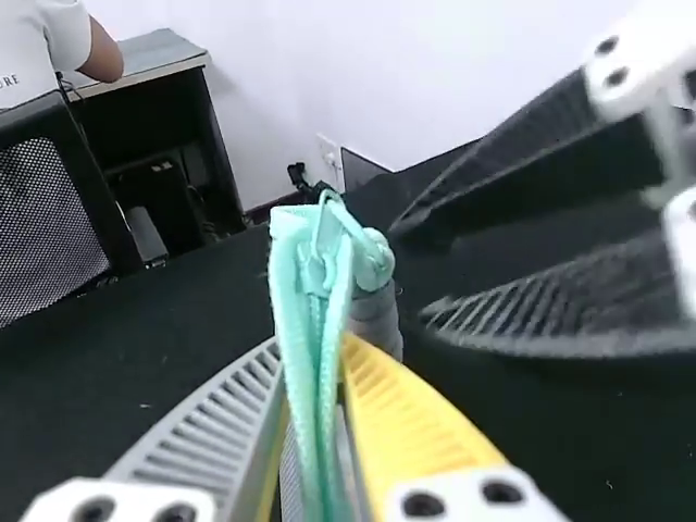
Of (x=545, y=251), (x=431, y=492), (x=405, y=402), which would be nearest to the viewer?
(x=431, y=492)

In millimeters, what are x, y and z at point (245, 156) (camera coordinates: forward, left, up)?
(2005, 369, 400)

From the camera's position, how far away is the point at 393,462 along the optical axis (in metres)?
0.09

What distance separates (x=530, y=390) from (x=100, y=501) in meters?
0.31

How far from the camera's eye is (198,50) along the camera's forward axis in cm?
158.5

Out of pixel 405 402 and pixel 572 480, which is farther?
pixel 572 480

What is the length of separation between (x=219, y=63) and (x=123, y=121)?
1.334 feet

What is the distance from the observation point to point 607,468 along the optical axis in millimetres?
286

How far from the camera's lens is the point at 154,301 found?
455 mm

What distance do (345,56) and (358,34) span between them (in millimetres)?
119

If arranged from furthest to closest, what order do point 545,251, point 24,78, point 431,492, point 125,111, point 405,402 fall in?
1. point 125,111
2. point 24,78
3. point 545,251
4. point 405,402
5. point 431,492

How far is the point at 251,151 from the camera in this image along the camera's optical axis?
78.75 inches

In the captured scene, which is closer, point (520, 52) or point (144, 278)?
point (144, 278)

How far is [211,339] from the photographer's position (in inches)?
15.99

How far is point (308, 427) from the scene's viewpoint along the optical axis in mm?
111

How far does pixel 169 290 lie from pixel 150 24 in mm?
1546

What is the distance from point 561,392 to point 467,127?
2.815ft

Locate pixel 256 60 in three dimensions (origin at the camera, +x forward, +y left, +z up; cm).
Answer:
(179.8, 29.1, 70.4)

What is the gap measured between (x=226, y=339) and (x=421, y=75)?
94.8 cm

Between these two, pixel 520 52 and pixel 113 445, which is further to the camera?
pixel 520 52

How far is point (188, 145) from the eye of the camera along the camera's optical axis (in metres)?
1.74

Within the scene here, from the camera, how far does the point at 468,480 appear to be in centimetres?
7.8

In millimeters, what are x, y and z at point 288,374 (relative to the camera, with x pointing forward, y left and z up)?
(114, 11, -28)
